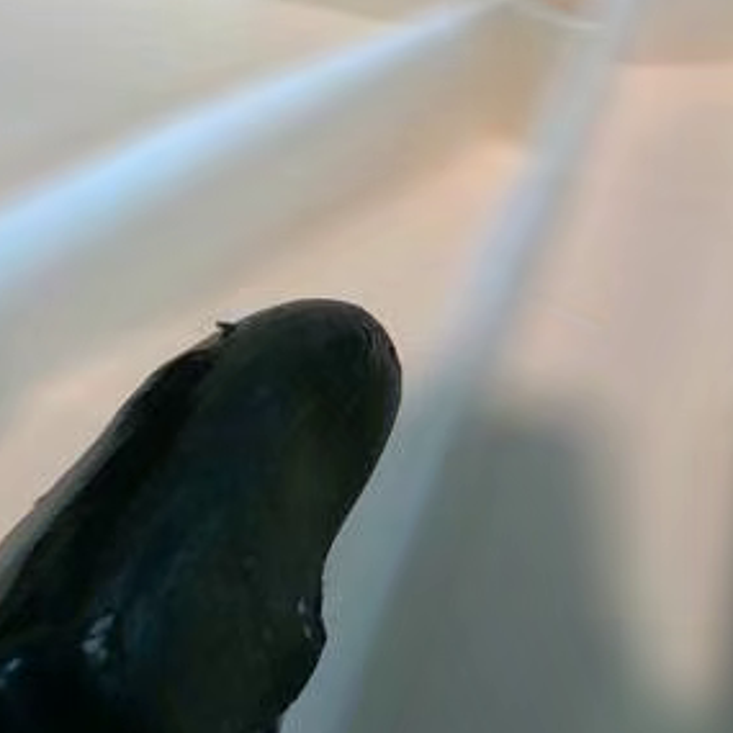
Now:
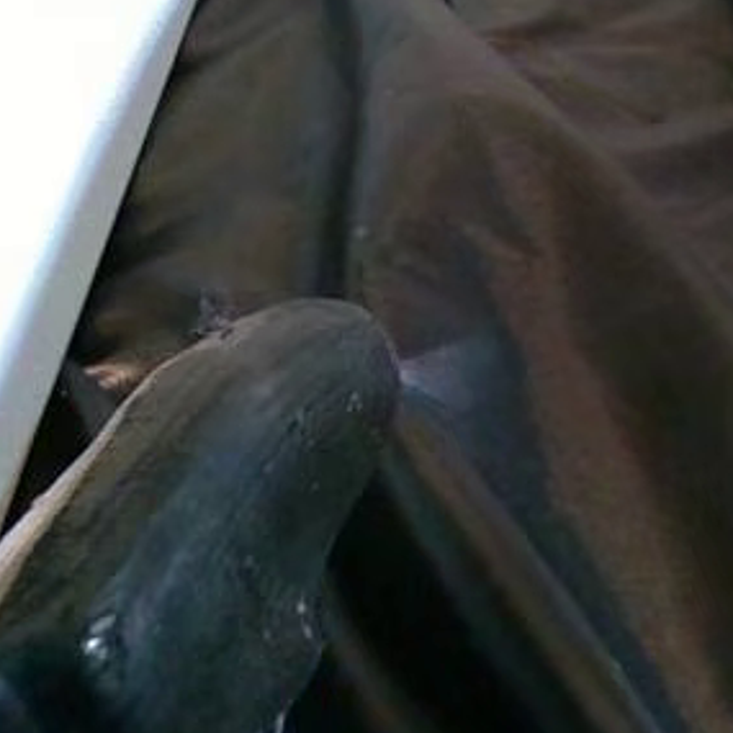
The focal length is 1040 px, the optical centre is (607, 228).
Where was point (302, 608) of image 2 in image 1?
on the gripper
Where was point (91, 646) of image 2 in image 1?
on the gripper
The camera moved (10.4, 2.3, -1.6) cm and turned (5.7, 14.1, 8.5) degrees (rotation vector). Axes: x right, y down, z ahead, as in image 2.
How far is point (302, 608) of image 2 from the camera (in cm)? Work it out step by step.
In image 1: it moves with the camera, so can't triangulate
Depth by eye ≈ 7.8 cm
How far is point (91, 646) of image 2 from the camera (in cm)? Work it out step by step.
In image 1: it moves with the camera, so can't triangulate
Depth by eye ≈ 5.6 cm
